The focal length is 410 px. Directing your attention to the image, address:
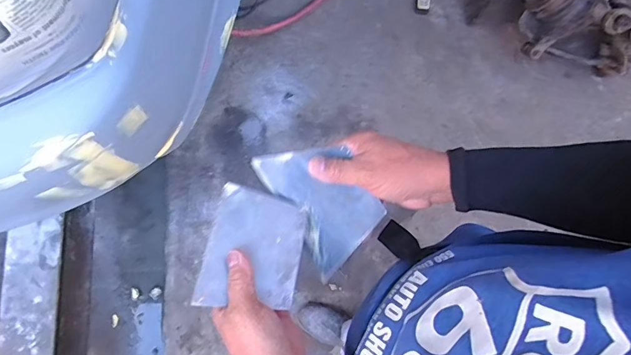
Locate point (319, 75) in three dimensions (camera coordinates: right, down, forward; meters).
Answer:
(0.014, -0.362, 1.461)

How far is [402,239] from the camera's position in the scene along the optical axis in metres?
0.464

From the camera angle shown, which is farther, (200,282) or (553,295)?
(200,282)

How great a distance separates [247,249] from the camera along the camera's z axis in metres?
0.390

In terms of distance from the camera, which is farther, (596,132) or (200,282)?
(596,132)

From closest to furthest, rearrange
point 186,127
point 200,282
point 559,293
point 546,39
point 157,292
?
1. point 559,293
2. point 200,282
3. point 186,127
4. point 546,39
5. point 157,292

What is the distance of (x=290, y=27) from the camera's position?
1.491m

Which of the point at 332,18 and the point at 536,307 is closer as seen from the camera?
the point at 536,307

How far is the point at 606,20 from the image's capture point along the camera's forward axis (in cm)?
113.3

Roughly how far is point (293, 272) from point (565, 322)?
0.237 meters

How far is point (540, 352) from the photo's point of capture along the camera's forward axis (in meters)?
0.201

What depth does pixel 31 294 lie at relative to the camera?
3.009 ft

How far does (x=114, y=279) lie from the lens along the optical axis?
1.405m

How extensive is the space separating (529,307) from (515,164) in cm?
16.5

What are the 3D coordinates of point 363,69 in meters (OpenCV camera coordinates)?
(0.172, -0.386, 1.468)

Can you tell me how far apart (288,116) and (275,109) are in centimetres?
5.4

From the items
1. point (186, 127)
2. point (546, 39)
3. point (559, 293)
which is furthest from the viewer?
point (546, 39)

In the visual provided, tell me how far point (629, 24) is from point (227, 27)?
3.609ft

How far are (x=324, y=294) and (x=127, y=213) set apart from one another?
2.565 feet

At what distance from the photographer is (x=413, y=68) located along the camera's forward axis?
57.24 inches

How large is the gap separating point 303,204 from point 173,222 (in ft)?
3.458

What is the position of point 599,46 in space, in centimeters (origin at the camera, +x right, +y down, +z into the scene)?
(90.2, -41.5, 129.6)

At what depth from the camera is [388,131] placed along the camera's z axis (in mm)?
1442
